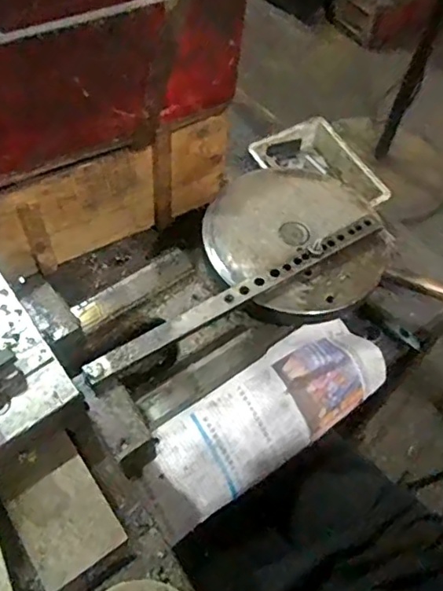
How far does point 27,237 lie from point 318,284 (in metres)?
0.345

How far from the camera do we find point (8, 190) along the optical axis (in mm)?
577

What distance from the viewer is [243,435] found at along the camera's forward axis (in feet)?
1.946

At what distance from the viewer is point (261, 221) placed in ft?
1.954

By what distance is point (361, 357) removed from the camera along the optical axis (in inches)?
25.44

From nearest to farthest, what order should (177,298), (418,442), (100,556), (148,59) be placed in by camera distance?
(100,556)
(148,59)
(177,298)
(418,442)

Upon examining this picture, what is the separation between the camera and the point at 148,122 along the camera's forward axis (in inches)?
23.55

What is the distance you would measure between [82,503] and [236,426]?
21.6 centimetres

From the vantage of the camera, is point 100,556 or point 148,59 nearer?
point 100,556

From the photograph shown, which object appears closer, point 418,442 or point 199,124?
point 199,124

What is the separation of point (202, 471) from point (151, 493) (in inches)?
2.23

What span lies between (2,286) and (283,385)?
1.047 feet

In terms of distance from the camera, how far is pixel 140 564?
0.414 m

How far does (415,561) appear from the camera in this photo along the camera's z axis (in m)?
0.549

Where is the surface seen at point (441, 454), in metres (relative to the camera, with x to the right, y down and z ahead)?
(0.533, 0.389, 1.410)

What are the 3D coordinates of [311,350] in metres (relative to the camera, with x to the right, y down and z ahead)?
(0.101, 0.063, 0.641)

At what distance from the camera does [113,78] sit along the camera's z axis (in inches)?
21.07

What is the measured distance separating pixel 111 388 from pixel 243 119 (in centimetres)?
57.1

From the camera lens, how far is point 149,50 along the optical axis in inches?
20.84

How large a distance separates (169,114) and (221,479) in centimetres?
40.2

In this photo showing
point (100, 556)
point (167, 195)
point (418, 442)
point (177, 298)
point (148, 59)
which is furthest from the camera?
point (418, 442)

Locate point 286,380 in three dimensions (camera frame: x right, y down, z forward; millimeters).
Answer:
(70, 94, 618)

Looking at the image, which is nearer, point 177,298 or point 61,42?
point 61,42
